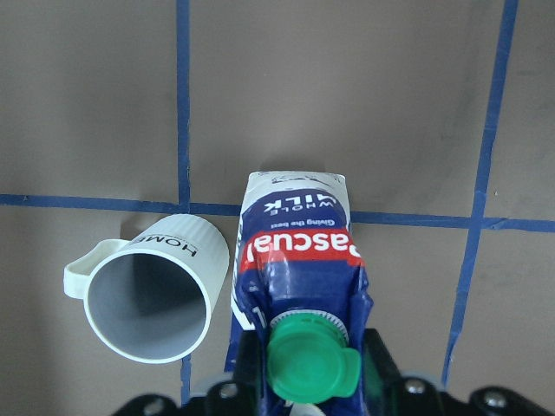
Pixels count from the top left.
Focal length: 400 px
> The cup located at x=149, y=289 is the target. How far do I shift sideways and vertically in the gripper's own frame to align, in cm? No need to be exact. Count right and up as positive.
[-12, -3]
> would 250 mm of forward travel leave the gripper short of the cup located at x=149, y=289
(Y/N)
N
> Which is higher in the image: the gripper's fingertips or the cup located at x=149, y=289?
the cup located at x=149, y=289
